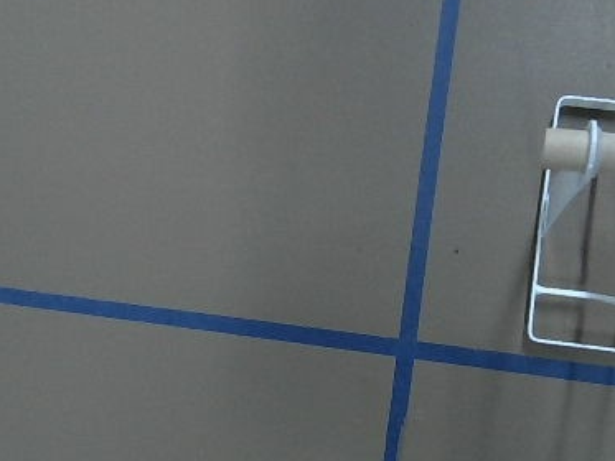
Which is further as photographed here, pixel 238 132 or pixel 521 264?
pixel 238 132

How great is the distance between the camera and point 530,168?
0.413 m

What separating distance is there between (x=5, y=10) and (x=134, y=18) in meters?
0.089

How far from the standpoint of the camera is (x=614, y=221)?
0.397 meters

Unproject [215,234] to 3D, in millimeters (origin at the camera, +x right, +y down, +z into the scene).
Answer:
(-54, 3, 450)

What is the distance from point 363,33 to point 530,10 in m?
0.094

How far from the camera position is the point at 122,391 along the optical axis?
0.451 m

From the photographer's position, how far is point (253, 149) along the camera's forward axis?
45.1 cm

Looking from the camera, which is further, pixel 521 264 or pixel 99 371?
pixel 99 371

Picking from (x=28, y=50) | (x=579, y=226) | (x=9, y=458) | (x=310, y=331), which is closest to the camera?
(x=579, y=226)

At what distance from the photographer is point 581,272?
397 mm

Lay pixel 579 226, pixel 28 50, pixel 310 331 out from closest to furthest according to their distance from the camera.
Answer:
1. pixel 579 226
2. pixel 310 331
3. pixel 28 50

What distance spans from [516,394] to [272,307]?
0.143 m

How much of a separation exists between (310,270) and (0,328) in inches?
7.76

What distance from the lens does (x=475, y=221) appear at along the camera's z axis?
416mm

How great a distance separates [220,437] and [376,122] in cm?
20.1

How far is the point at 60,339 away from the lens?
1.522ft

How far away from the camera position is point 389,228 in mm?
427

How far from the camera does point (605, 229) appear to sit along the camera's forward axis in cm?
39.8

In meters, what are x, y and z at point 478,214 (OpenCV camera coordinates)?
(0.094, -0.009, 0.416)

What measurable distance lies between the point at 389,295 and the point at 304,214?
0.223ft

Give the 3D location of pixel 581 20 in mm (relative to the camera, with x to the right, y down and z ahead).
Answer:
(150, -115, 416)

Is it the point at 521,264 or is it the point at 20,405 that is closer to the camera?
the point at 521,264
